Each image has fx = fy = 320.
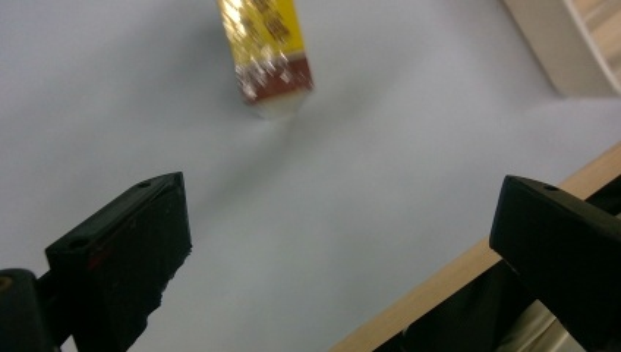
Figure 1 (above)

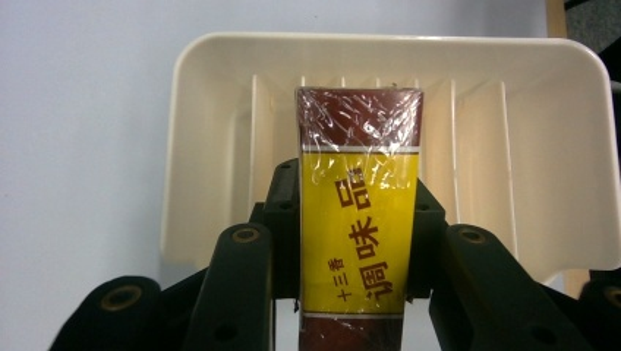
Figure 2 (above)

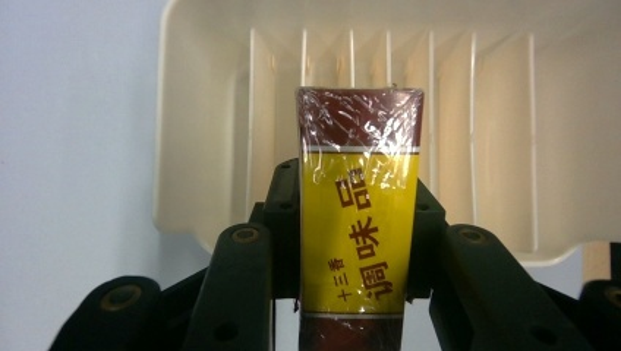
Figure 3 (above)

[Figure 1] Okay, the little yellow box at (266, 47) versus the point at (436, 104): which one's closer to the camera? The little yellow box at (266, 47)
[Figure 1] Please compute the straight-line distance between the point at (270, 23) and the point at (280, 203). 14.8 cm
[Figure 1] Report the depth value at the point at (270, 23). 9.6 cm
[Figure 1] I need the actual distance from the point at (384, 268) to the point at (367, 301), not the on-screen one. 2.8 cm
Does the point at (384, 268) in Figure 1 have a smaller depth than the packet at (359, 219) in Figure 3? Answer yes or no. No
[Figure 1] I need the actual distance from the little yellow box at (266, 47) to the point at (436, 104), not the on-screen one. 16.4 cm
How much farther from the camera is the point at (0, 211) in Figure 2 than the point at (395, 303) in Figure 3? 17.5 cm
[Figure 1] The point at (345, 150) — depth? 22.6 cm
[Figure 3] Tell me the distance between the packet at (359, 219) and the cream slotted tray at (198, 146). 13.7 cm
